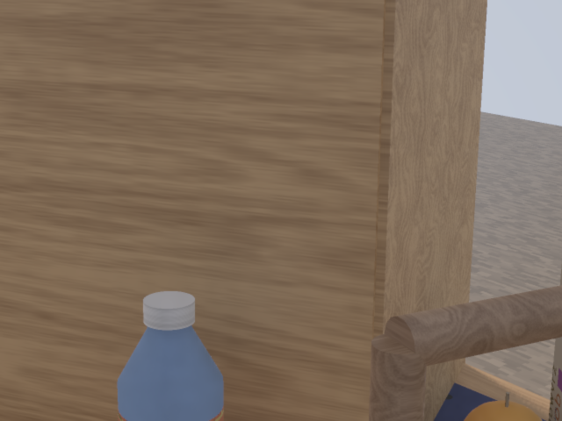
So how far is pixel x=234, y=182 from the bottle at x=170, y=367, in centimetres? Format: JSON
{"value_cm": 12.6}

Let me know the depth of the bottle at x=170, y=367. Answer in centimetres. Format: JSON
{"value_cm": 58.6}

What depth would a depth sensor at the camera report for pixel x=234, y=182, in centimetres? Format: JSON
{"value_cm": 64.4}

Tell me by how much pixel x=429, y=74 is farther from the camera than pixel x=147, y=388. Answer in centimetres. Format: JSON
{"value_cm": 9.6}

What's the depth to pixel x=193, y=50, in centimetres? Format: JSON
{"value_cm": 63.3}

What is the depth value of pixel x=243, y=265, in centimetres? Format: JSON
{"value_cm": 65.6}

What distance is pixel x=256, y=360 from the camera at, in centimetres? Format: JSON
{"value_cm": 66.9}

